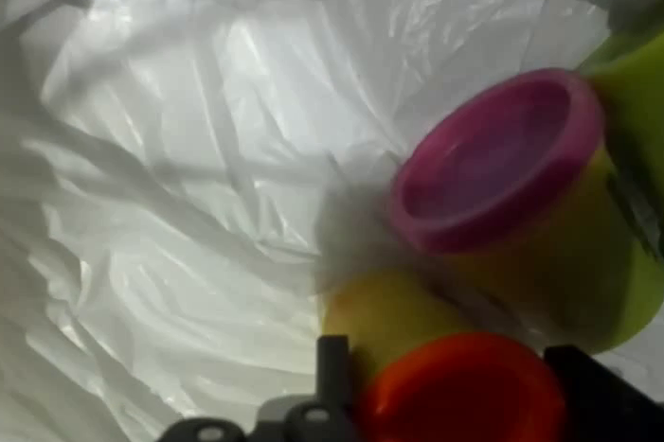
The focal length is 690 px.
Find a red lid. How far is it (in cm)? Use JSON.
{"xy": [462, 408], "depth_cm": 14.6}
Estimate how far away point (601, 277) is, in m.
0.15
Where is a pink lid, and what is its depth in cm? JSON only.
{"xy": [493, 167], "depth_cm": 15.9}
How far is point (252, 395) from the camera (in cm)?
20.9
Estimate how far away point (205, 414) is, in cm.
21.2
